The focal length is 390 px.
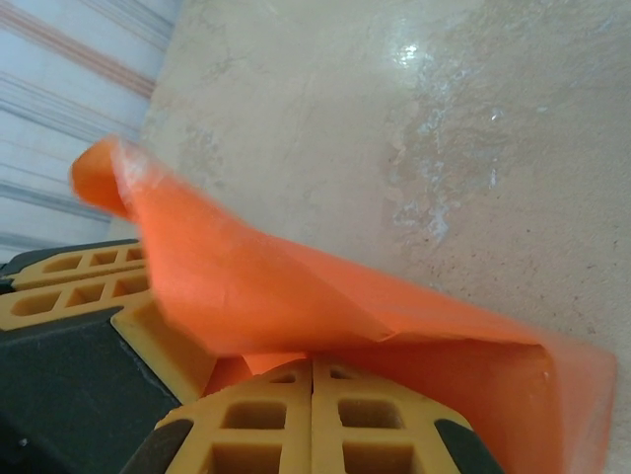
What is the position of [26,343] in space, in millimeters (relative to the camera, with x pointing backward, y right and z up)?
(-85, -63, -24)

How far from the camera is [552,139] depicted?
218 millimetres

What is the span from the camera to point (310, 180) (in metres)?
0.339

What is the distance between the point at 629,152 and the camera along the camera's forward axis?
7.62 inches

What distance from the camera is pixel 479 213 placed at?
23.6 centimetres

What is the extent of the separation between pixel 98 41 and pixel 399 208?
1.892ft

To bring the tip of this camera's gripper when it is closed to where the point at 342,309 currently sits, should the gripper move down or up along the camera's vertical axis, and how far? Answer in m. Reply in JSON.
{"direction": "up", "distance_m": 0.019}

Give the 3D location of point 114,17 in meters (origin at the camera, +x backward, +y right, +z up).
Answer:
(-0.600, -0.309, 0.338)

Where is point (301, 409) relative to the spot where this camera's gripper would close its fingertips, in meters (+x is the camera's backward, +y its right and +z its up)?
(0.027, -0.003, 0.004)

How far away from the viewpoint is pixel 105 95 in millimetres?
613

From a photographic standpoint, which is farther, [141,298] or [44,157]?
[44,157]

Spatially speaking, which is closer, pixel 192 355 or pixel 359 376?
pixel 359 376

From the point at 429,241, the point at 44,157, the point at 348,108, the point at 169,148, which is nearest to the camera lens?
the point at 429,241

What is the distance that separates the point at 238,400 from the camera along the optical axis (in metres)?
0.071

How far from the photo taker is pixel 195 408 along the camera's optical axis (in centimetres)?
6.8

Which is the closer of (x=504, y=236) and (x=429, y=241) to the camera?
(x=504, y=236)

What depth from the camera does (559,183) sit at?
211mm

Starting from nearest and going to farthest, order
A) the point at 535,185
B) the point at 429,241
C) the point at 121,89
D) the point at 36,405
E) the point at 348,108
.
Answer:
the point at 36,405 → the point at 535,185 → the point at 429,241 → the point at 348,108 → the point at 121,89

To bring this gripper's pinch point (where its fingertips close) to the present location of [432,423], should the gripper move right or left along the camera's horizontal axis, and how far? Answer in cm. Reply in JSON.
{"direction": "right", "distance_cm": 1.9}

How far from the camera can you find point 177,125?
0.536m

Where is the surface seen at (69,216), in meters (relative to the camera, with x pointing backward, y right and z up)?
(-0.612, -0.387, 0.028)

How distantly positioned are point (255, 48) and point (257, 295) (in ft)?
1.439

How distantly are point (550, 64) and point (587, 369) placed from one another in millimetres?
171

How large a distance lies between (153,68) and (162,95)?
0.094 meters

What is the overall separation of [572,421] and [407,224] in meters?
0.140

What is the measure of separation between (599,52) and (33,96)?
66.1 centimetres

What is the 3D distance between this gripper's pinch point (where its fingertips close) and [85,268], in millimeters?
79
